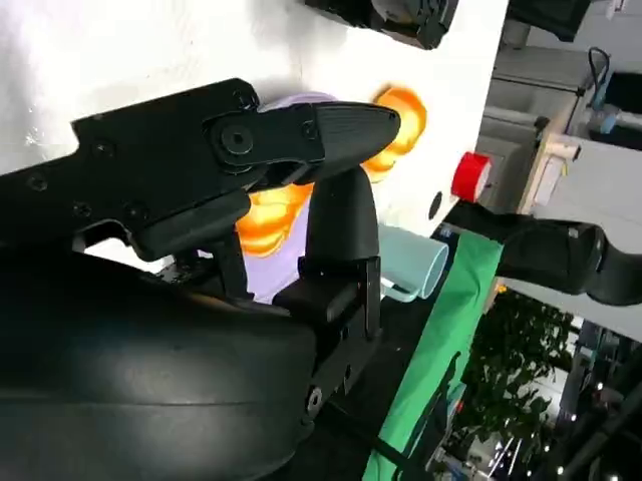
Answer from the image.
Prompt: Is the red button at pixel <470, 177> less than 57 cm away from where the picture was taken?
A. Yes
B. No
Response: B.

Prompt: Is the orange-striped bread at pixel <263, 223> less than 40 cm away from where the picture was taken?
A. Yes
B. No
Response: A.

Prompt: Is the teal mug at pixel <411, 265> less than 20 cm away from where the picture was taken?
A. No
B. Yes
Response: A.

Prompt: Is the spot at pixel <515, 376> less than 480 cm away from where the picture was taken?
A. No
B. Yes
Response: B.

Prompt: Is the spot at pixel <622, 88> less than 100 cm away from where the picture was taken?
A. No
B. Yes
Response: A.

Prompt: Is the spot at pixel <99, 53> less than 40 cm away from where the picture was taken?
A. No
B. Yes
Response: B.

